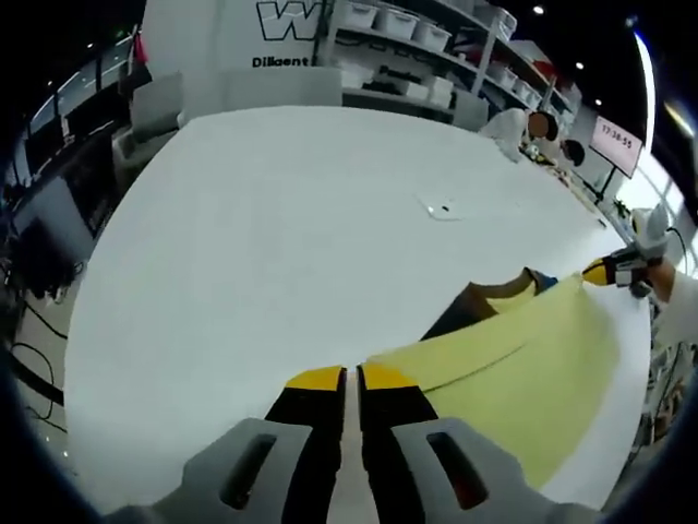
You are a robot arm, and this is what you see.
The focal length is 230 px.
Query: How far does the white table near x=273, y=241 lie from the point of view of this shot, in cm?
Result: Approximately 20.4cm.
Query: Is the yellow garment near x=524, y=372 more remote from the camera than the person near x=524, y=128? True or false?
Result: False.
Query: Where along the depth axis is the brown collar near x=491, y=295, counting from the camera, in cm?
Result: Approximately 19.8cm.
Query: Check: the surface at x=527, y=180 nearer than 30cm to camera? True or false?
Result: False.
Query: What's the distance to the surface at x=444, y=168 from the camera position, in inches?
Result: Approximately 15.7in.
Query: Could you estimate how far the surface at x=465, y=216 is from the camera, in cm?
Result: Approximately 29.2cm.
